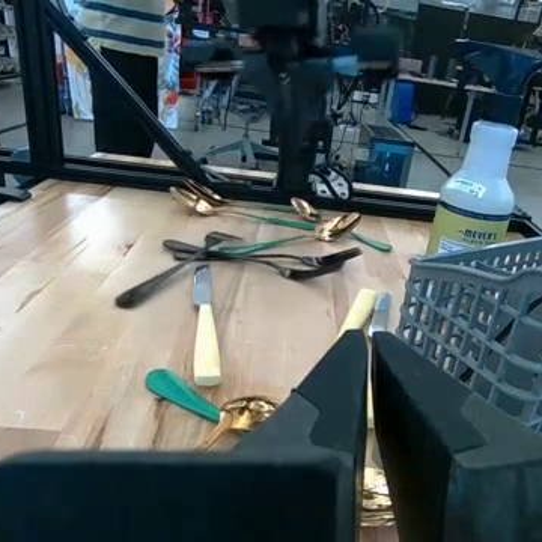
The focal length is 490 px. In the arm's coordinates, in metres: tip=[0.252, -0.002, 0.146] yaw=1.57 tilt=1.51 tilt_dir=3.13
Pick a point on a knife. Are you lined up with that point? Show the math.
Knife: pixel (208, 344)
Going straight down, the gripper lands: below the image
Offset right in the image ≈ -0.084 m
Offset up in the image ≈ 0.226 m
Image right, in the arm's axes = (cos(yaw), sin(yaw)) = (cos(1.57), sin(1.57)) = (0.001, 1.000)
Image up, in the arm's axes = (-sin(yaw), cos(yaw)) = (-1.000, 0.001)
Move = offset right × image right + offset up × image up = -0.084 × (0.001, 1.000) + 0.226 × (-1.000, 0.001) = (-0.226, -0.084) m
New position = tip + move = (0.252, -0.002) + (-0.226, -0.084) = (0.026, -0.086) m
Length of the move = √((-0.226)² + (-0.084)²) = 0.241 m
Lined up (within 0.02 m)? 0.241 ≥ 0.02, so no
